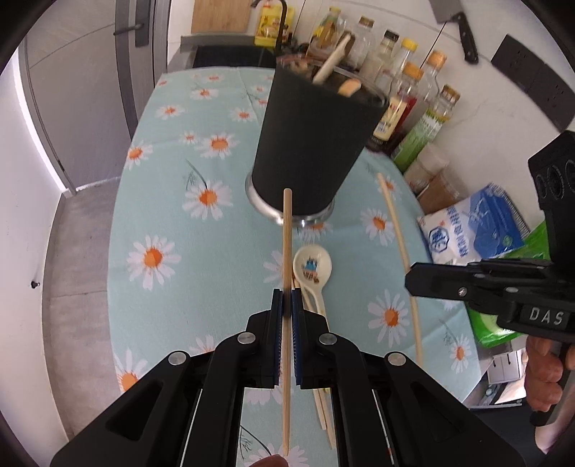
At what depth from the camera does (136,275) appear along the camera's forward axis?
7.36 inches

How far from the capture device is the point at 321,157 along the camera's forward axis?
181mm

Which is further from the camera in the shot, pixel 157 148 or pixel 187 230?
pixel 157 148

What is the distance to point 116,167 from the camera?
1087 millimetres

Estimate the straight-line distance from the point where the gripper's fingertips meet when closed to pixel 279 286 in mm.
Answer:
93

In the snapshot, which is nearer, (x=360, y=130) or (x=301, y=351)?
(x=301, y=351)

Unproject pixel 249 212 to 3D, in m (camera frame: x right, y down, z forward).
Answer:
(-0.046, -0.033, 0.257)

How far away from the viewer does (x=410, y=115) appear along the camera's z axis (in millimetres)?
336

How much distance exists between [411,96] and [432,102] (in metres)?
0.040

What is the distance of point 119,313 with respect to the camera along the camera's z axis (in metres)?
0.163

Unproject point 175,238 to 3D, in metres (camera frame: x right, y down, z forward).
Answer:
(-0.122, -0.002, 0.218)

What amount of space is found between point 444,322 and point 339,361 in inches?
11.22

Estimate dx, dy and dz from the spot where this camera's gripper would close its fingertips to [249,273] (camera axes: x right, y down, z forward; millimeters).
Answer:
(-39, -1, 91)

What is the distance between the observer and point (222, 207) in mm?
252

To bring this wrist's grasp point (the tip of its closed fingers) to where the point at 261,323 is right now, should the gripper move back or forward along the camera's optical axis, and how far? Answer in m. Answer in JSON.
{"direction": "back", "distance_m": 0.038}

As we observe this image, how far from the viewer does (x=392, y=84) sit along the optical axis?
288 millimetres

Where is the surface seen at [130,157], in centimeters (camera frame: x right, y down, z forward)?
(-23.9, -12.6, 25.4)

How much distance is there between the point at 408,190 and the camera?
0.354 meters

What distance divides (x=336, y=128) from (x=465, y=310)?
34.4cm

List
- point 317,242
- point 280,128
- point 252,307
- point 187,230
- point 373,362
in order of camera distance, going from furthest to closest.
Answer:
point 317,242
point 187,230
point 252,307
point 280,128
point 373,362

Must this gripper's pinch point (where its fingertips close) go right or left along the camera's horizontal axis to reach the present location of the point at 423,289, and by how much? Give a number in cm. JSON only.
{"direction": "right", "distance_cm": 8.4}

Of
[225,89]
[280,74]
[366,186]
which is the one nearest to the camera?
[280,74]

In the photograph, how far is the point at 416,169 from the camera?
0.331 meters

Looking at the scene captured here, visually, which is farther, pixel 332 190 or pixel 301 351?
pixel 332 190

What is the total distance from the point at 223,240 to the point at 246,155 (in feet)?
0.475

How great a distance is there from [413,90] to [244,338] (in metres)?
0.428

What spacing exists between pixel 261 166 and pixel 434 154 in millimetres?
283
